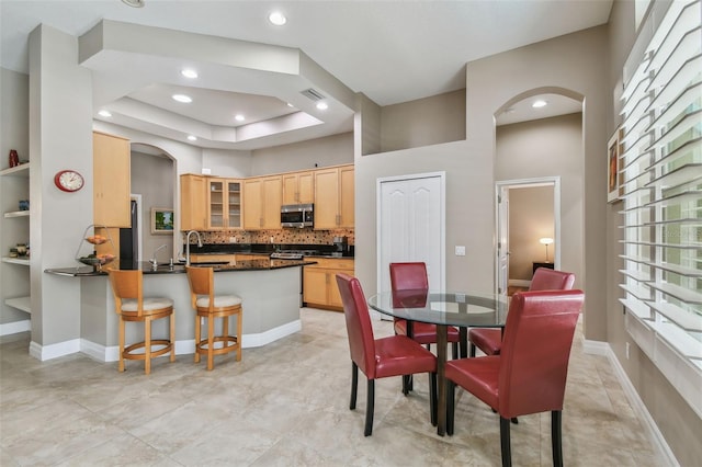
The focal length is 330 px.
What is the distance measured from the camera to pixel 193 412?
2264 mm

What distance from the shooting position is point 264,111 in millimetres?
5613

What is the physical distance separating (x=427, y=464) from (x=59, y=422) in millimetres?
2328

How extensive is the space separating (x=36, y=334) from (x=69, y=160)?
1784mm

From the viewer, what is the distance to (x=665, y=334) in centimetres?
162

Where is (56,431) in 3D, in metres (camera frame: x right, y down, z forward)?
(-1.83, 1.23, 2.05)

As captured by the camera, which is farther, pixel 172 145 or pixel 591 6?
pixel 172 145

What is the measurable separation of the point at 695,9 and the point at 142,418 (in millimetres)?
3650

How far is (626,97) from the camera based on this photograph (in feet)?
7.80

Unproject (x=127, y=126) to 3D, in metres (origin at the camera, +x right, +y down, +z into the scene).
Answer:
(-3.68, -1.77, 5.45)

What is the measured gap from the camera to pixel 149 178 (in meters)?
7.02

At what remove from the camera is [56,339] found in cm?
331

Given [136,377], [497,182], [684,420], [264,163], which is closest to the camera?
[684,420]

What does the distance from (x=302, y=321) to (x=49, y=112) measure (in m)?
3.61

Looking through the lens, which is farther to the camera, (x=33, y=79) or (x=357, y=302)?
(x=33, y=79)

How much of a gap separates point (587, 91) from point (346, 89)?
2822 mm

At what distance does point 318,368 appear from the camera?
9.88 ft

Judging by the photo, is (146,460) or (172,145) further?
(172,145)

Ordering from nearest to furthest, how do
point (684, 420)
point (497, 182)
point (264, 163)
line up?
1. point (684, 420)
2. point (497, 182)
3. point (264, 163)

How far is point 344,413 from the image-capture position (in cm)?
225

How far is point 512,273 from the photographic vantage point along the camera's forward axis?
7.40m

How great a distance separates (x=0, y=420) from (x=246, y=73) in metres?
3.49

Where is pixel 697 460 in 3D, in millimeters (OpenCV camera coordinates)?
(1496, 984, 1428)
